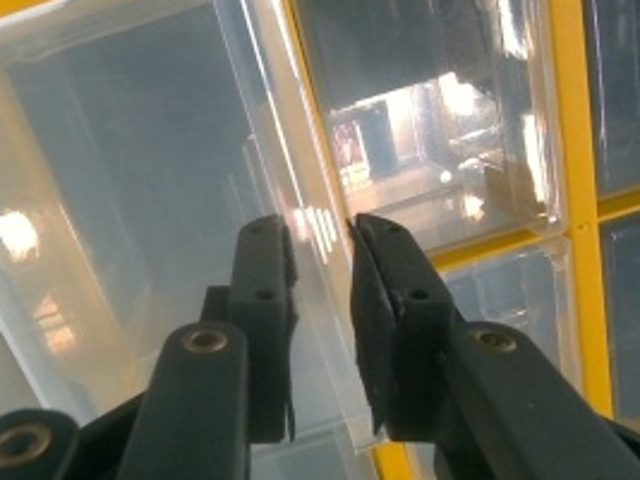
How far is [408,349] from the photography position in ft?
0.27

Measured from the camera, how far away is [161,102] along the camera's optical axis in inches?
5.89

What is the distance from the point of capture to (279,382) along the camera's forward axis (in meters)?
0.08

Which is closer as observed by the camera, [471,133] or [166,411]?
[166,411]

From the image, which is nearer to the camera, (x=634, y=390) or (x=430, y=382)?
(x=430, y=382)

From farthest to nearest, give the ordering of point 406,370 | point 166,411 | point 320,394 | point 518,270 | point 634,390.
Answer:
point 634,390 > point 518,270 > point 320,394 > point 406,370 > point 166,411

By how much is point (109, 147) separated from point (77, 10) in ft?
0.14

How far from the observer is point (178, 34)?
13.7cm

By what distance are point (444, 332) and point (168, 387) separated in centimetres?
4.1

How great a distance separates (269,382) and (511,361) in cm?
3.4

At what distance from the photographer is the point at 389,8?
17.8 cm

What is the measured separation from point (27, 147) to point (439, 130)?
0.14 meters

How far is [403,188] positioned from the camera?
0.669 ft

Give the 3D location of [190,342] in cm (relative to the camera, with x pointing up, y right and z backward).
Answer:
(-1.4, -1.8, -7.0)

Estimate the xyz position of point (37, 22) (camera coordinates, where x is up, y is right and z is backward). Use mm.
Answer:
(53, -69, -120)

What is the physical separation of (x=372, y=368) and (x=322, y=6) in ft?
0.42

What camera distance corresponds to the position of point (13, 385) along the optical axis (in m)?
0.16

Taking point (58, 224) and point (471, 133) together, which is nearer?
point (58, 224)

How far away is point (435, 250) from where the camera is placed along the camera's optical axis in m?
0.21

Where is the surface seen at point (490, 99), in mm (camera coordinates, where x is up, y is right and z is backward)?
(52, 62, -197)

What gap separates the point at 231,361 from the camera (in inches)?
2.60

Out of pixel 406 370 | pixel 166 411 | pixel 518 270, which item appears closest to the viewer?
pixel 166 411

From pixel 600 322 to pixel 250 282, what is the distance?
20.2 centimetres
